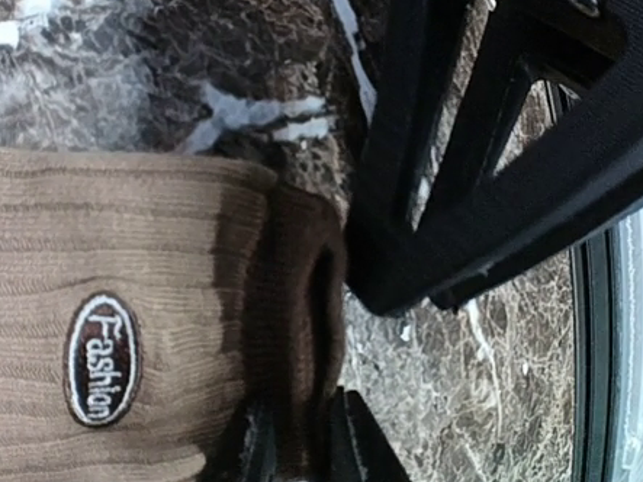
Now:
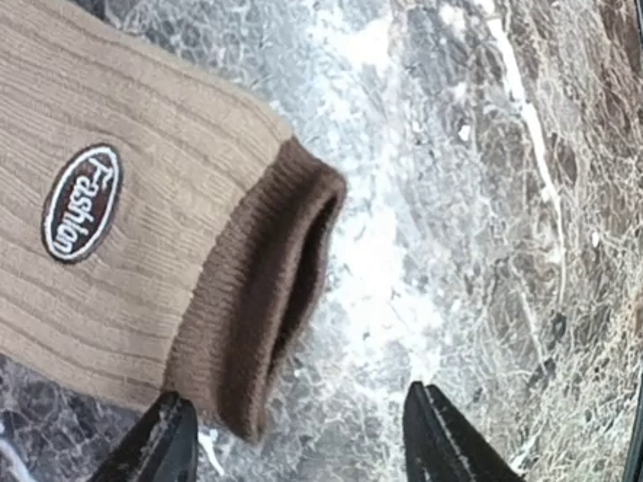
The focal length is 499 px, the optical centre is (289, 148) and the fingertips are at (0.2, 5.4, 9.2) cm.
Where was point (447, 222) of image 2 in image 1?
[396, 420]
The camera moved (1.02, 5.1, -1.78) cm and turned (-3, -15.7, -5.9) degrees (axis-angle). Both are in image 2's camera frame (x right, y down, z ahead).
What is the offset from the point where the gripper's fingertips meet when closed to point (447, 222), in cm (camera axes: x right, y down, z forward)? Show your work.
Same point in image 1: (396, 420)
Lens distortion: too large to triangulate
Depth by eye ≈ 12.8 cm
Right of the camera ≈ 4.2 cm
Down from the camera ≈ 2.0 cm
From the fingertips = (right, down, depth) - fingertips = (4.2, 2.0, 12.8) - (0.2, 5.4, 9.2) = (4.0, -3.4, 3.6) cm
Between the fingers? no
